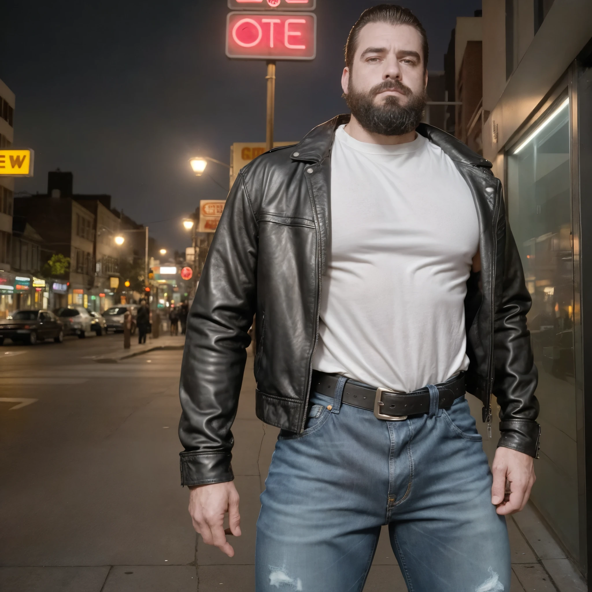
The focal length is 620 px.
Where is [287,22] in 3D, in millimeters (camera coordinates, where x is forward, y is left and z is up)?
(12039, 159, 5283)

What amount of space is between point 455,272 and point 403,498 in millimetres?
651

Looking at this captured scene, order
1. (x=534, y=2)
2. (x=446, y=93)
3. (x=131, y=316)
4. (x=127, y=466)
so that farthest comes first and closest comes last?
(x=446, y=93) → (x=131, y=316) → (x=127, y=466) → (x=534, y=2)

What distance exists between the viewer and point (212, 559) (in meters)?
3.70

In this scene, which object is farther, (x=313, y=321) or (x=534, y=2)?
(x=534, y=2)

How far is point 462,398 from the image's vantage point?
5.91ft

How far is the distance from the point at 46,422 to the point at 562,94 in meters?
6.80

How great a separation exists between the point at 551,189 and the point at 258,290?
3267 millimetres

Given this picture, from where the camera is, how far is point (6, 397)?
992 centimetres

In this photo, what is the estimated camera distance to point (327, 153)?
1892mm

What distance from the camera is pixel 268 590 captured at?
160 cm

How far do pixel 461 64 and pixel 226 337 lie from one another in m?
24.5

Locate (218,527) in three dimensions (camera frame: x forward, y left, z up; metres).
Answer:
(1.63, 0.20, -0.60)

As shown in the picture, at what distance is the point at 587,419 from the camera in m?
3.37

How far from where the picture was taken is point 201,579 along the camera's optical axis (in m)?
3.45

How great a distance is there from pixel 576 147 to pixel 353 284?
8.14ft

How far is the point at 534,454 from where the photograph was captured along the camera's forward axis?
1751 mm

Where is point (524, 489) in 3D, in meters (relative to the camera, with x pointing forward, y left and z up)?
(1.72, -0.63, -0.53)

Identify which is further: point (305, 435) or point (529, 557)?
point (529, 557)

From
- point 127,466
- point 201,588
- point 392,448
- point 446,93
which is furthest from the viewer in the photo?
point 446,93

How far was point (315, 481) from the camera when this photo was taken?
5.31 feet

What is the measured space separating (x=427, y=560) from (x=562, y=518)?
8.84 feet
